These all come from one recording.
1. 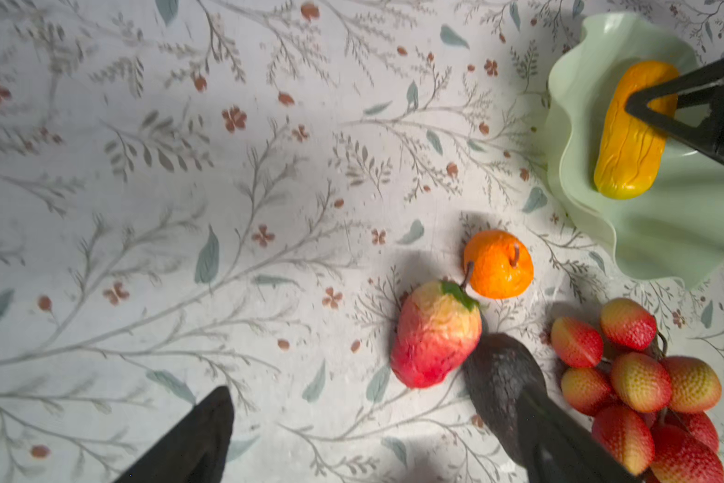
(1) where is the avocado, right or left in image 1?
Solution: right
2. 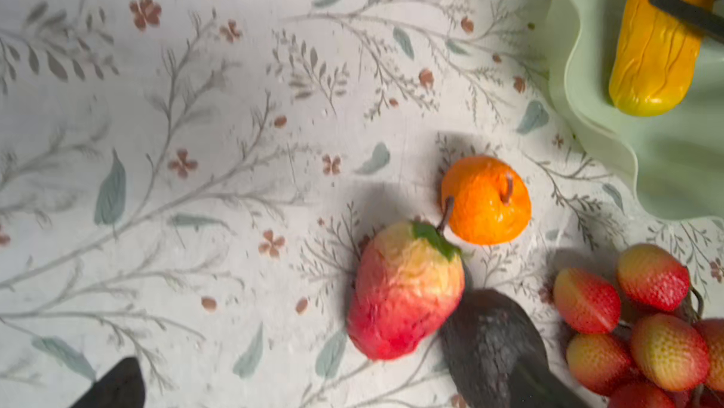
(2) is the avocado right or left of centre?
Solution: right
